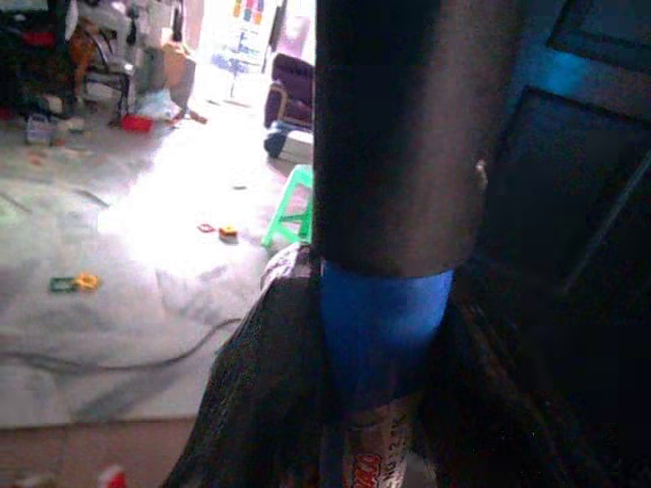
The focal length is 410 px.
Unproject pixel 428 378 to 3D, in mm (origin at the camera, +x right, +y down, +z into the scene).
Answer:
(18, 25, 73)

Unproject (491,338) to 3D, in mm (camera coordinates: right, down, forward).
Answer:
(26, 16, 64)

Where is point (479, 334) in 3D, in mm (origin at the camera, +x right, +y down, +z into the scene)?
(24, 15, 65)

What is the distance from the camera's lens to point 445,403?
0.223 ft

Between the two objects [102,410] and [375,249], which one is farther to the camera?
[102,410]

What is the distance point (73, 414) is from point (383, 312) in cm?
115.2

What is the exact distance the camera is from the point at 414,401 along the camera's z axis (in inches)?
2.90

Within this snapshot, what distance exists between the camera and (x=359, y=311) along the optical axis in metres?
0.062

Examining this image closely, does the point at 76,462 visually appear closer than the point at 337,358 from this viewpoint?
No

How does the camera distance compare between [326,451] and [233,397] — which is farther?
[326,451]

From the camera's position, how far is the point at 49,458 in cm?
87.6

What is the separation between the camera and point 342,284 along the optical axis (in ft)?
0.203

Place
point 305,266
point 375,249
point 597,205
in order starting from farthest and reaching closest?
point 597,205 → point 305,266 → point 375,249

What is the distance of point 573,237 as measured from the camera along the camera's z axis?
873 mm

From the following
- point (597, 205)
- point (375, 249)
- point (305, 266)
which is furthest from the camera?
point (597, 205)

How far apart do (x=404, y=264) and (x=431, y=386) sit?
0.029m

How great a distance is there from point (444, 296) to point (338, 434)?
0.114 ft

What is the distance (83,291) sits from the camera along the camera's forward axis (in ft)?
4.379

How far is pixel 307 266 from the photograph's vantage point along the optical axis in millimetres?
76

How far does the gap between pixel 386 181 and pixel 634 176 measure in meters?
0.968

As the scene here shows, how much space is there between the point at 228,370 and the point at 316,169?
1.28 inches

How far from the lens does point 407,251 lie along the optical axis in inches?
2.20

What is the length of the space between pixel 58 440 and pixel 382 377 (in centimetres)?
111.1
